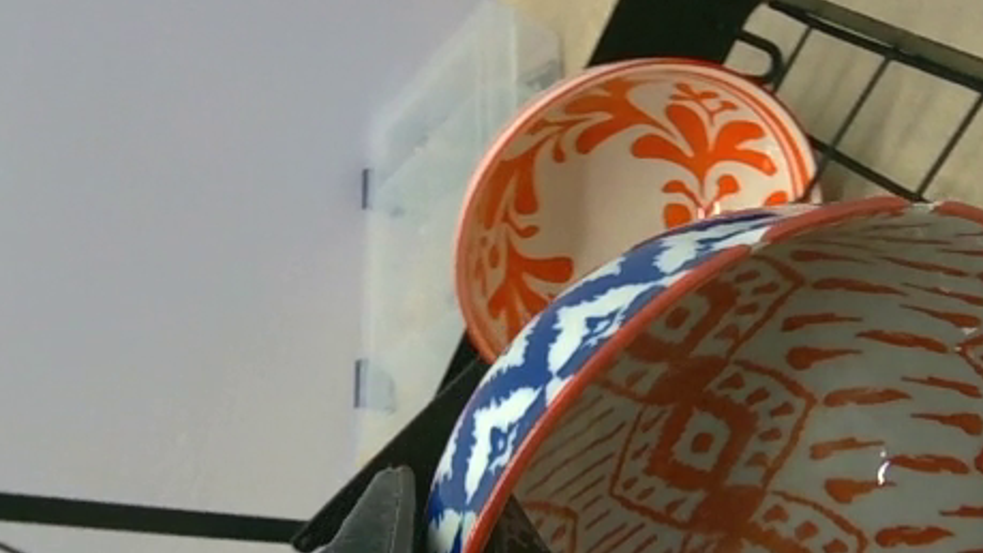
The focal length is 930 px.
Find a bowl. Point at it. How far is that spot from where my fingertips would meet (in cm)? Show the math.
Where the fingertips would meet: at (446, 503), depth ≈ 14.6 cm
Bowl: at (656, 144), depth ≈ 30.7 cm
Forward = object depth - fingertip depth = 30.7 - 14.6 = 16.1 cm
Right of the fingertips ≈ 6.6 cm
Down from the fingertips ≈ -7.8 cm
Total distance = √(forward² + right² + down²) = √(16.1² + 6.6² + (-7.8)²) = 19.1 cm
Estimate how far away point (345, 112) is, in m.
0.53
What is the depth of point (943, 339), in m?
0.15
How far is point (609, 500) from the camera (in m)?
0.17
